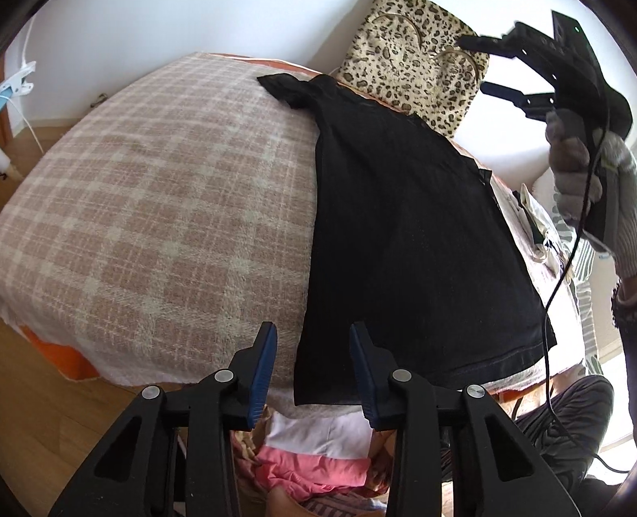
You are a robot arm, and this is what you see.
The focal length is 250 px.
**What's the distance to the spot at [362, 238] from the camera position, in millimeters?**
Looks like 195 mm.

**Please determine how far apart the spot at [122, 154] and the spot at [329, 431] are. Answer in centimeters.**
Straight line: 53.9 cm.

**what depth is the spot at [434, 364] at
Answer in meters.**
The depth is 0.156 m.

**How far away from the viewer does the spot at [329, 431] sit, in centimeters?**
That's 40.5 cm.

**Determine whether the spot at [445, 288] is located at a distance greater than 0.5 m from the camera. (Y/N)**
N

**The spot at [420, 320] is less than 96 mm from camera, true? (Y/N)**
N

